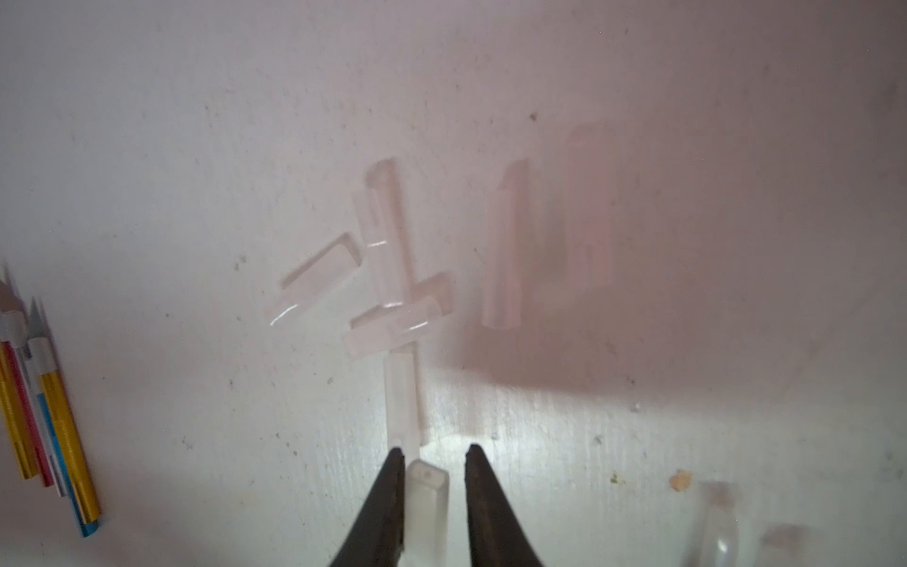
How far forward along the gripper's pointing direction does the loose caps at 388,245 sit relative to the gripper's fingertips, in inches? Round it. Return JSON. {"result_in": 2}
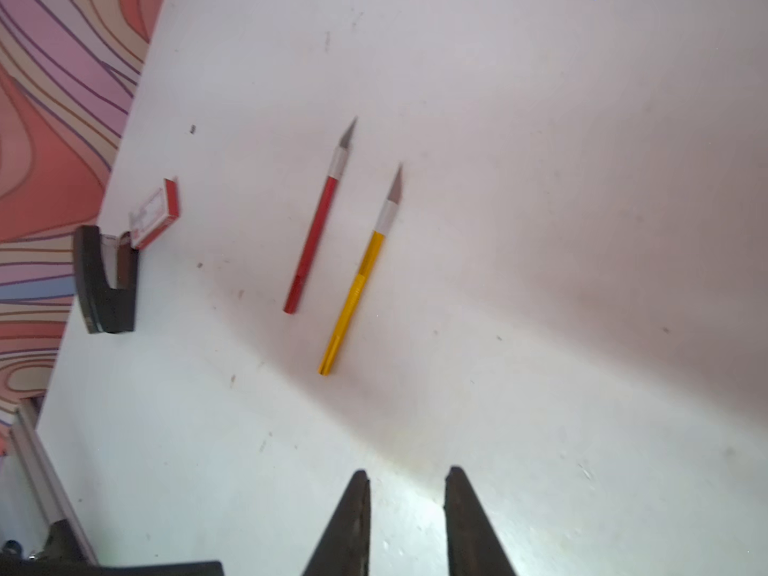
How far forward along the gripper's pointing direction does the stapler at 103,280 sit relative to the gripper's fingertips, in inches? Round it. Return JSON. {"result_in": 10}
